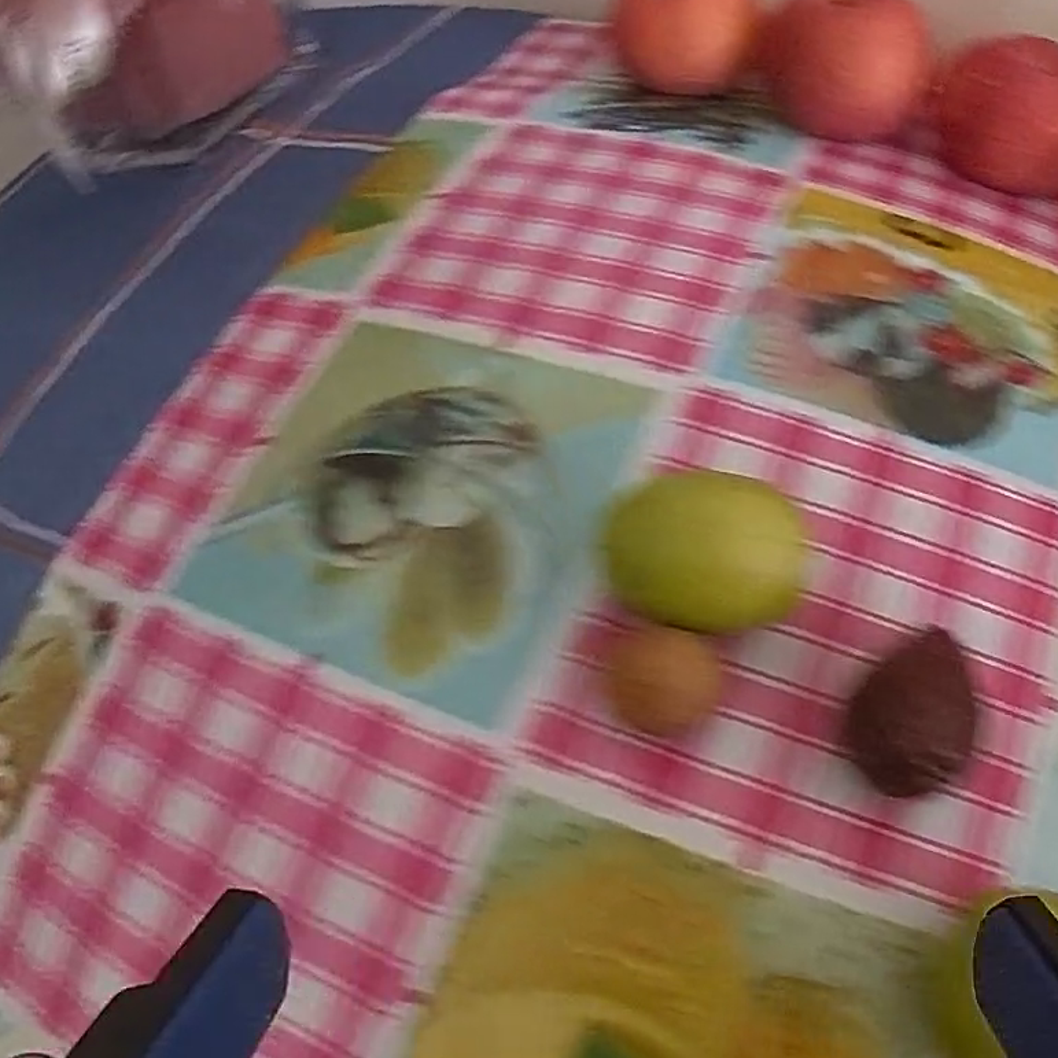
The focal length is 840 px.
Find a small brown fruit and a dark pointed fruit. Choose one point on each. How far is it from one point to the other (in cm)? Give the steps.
Small brown fruit: at (666, 678), depth ≈ 19.0 cm
Dark pointed fruit: at (913, 716), depth ≈ 17.6 cm
Difference in the image plane ≈ 5.4 cm
Depth difference = 19.0 − 17.6 = 1.4 cm
Total distance = √(difference in the image plane² + depth difference²) = √(5.4² + 1.4²) = 5.6 cm
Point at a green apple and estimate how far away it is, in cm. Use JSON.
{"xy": [703, 552], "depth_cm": 18.7}
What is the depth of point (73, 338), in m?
0.282
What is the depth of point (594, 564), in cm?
22.6
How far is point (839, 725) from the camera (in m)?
0.205
